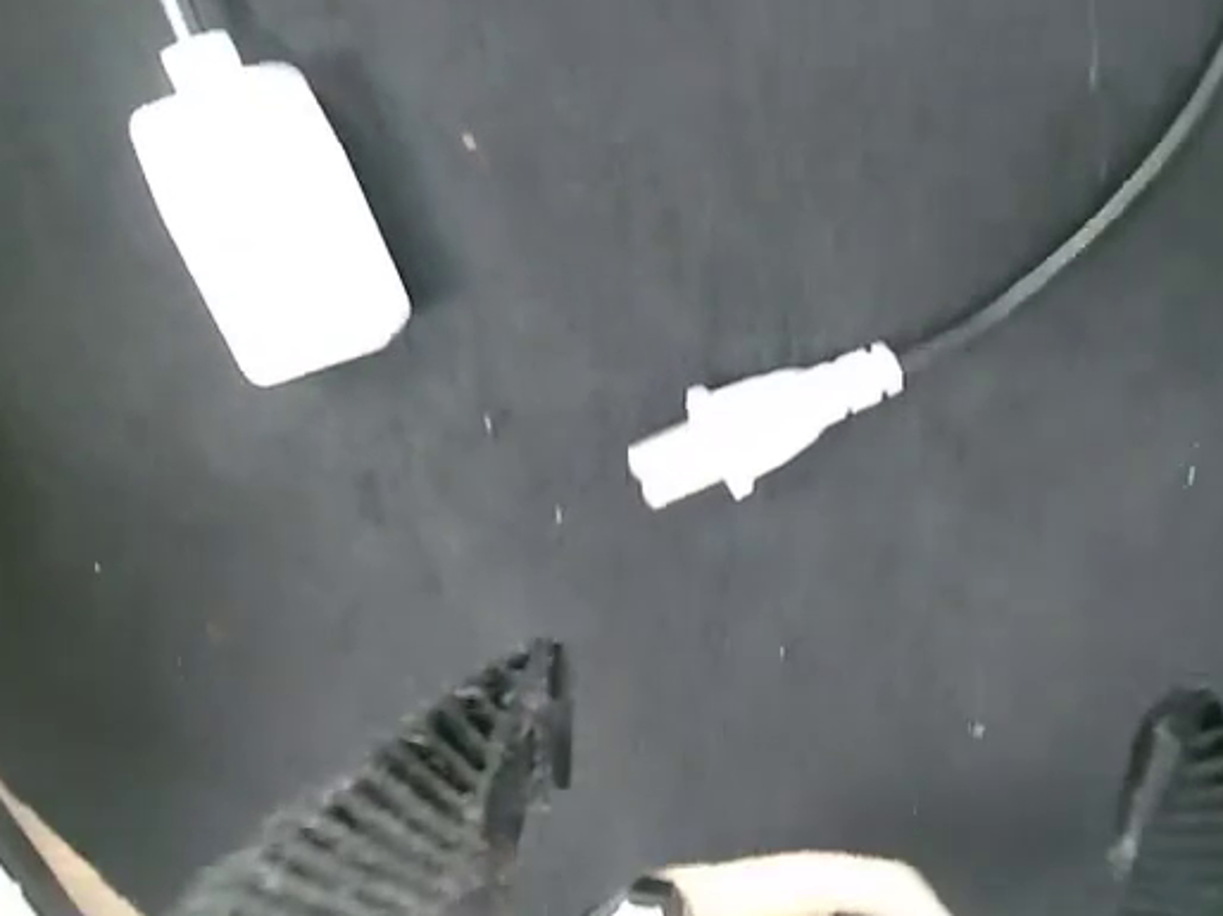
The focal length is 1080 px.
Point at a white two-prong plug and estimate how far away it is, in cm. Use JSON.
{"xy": [762, 422], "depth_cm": 21.2}
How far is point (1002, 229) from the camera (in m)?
0.197
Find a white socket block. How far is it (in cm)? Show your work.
Pixel: (267, 220)
Edges: (154, 206), (327, 120)
Size in pixels = sqrt((327 - 154)^2 + (206 - 120)^2) = 193 px
Real size ≈ 3.3 cm
Depth = focal length * real size / size in pixels = 1080 * 3.3 / 193 = 18.5 cm
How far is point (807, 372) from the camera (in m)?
0.210
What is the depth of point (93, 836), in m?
0.267
